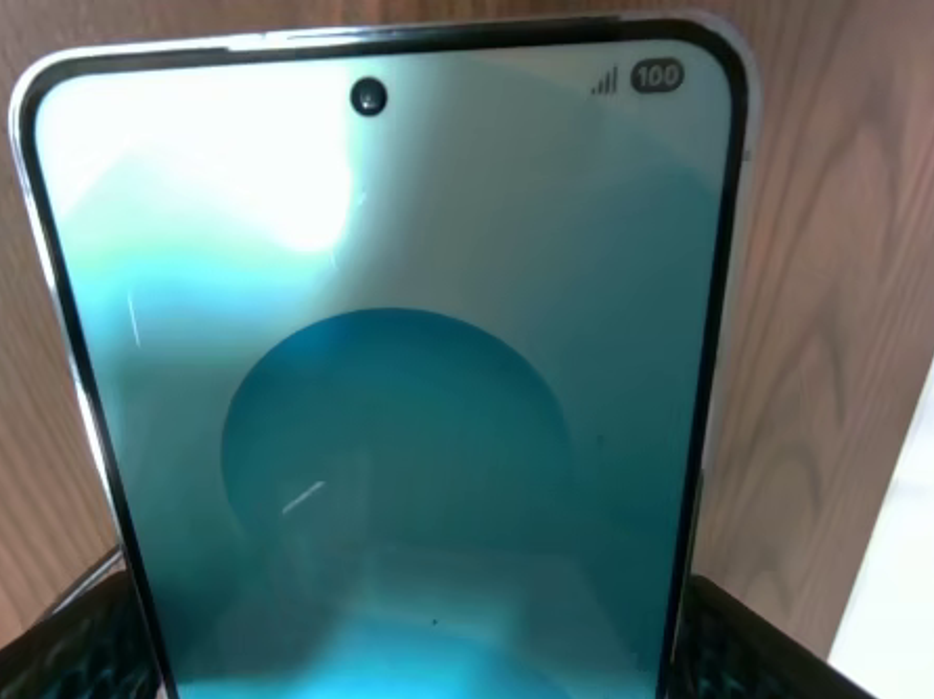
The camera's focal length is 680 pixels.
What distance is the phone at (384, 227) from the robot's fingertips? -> 2.2 in.
